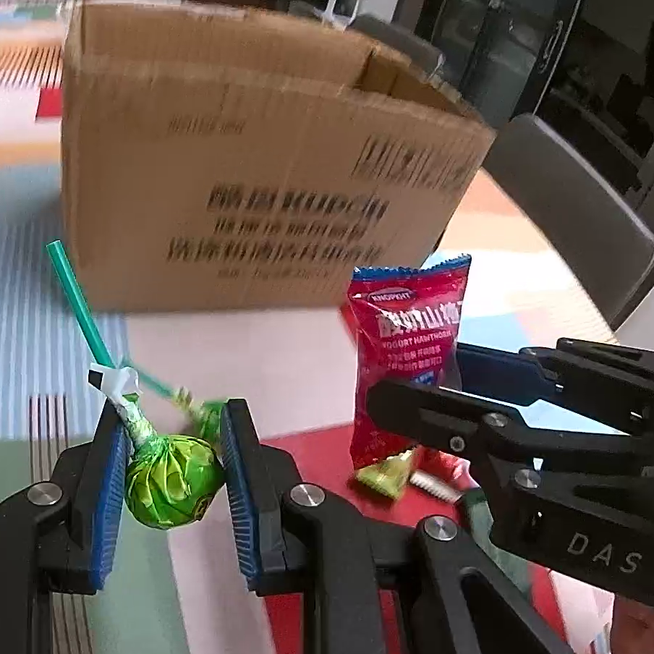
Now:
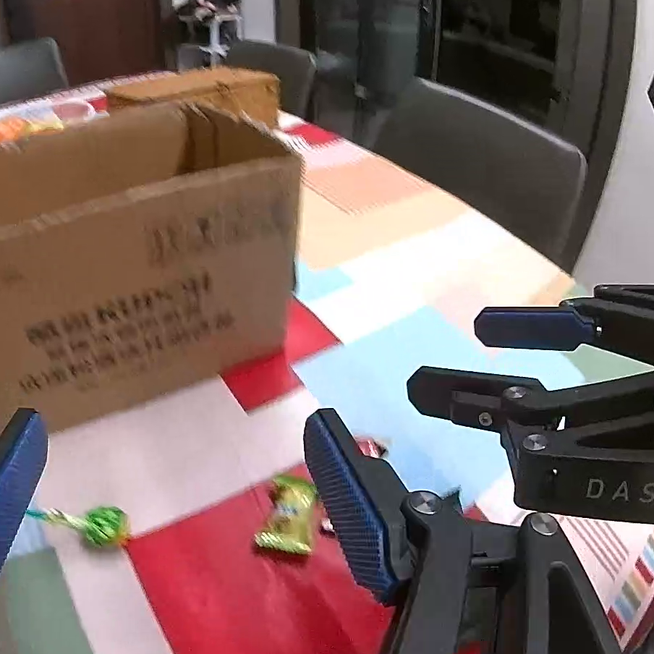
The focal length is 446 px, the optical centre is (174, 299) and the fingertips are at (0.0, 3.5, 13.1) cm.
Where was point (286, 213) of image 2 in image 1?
[464, 179]
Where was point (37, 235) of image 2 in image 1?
[278, 94]
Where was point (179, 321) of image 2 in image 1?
[341, 239]
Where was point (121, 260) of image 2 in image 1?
[332, 155]
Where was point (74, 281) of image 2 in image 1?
[281, 155]
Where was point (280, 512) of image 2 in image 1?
[388, 453]
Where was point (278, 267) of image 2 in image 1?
[435, 225]
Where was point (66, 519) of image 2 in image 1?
[190, 405]
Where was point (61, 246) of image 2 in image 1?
[291, 116]
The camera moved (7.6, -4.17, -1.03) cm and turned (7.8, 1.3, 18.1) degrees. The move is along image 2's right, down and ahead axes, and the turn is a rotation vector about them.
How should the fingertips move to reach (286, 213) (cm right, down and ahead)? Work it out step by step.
Same point in image 1: (464, 179)
Lens distortion: too large to triangulate
Depth by eye ≈ 23.6 cm
Right of the camera ≈ 6.2 cm
Down from the camera ≈ -4.7 cm
Offset = (right, down, depth) − fingertips = (6.2, -4.7, 23.6) − (0.0, 3.5, 13.1) = (6.2, -8.2, 10.5) cm
Would closing now pinch that exact spot? no
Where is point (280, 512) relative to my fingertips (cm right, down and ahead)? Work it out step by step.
Same point in image 1: (388, 453)
Lens distortion: too large to triangulate
Depth by eye ≈ 21.1 cm
Right of the camera ≈ 5.6 cm
Down from the camera ≈ 11.2 cm
Offset = (right, down, depth) − fingertips = (5.6, 11.2, 21.1) − (0.0, 3.5, 13.1) = (5.6, 7.7, 8.0) cm
Would closing now pinch that exact spot? no
